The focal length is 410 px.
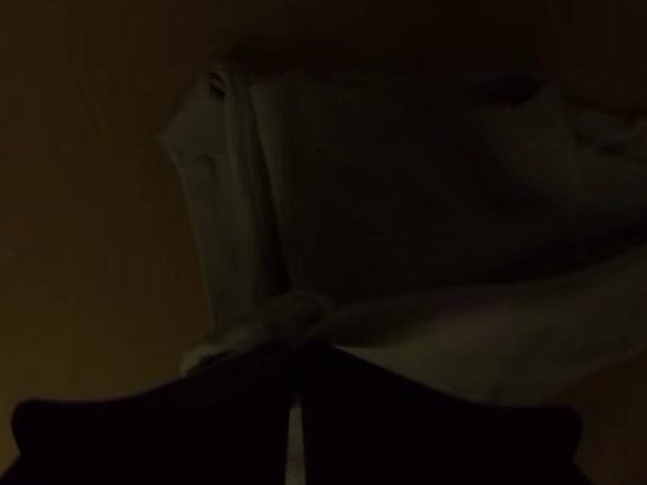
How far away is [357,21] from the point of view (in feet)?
0.673

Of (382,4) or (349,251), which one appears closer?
(349,251)

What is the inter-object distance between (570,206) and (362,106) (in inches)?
4.95

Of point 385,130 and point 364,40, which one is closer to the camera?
point 385,130

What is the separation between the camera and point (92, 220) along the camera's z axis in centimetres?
17.9

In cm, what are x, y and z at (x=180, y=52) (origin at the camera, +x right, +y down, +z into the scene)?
(-7.3, -10.0, 18.6)

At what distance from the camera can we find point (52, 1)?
0.168 metres

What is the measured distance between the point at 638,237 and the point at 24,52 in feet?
1.276

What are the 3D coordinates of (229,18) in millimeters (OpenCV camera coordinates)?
(-49, -121, 191)

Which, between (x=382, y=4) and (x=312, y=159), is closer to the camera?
(x=312, y=159)

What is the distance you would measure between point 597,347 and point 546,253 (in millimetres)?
80

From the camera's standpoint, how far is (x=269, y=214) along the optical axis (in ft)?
0.503

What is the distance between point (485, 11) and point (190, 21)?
187 mm

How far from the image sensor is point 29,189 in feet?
0.561

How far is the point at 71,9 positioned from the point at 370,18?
0.175 metres

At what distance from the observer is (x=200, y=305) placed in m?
0.193

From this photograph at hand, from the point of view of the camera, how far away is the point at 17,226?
17.0cm

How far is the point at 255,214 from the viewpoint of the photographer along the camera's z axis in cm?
15.3

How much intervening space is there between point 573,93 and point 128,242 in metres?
0.306

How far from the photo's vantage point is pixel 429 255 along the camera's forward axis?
172 millimetres

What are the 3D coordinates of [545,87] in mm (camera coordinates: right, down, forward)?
(122, -84, 186)
